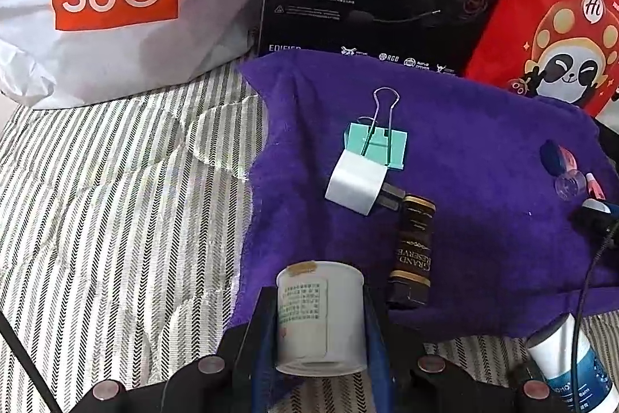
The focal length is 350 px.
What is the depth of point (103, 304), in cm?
15.9
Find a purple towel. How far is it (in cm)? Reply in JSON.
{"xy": [486, 176], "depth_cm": 25.9}
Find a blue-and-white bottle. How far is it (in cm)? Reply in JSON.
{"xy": [591, 378], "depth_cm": 14.2}
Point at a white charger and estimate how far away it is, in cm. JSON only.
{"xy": [359, 183], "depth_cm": 19.6}
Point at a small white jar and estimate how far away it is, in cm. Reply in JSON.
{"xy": [318, 316], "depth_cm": 9.7}
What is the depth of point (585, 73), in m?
0.298
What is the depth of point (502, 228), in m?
0.230
